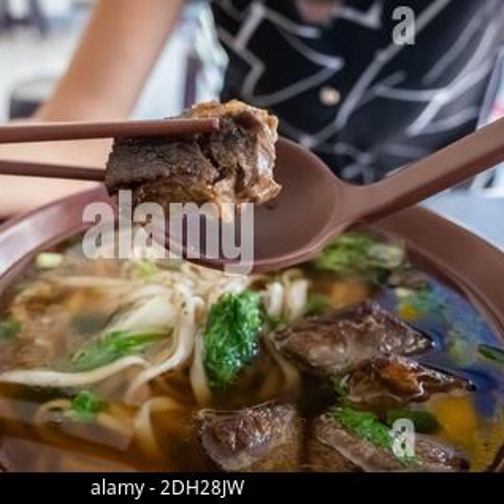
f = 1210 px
If you measured the braised beef chunk at (202, 160) with a tape, what would you get along its longest side? Reply in plain English.
That's around 1.9 inches.
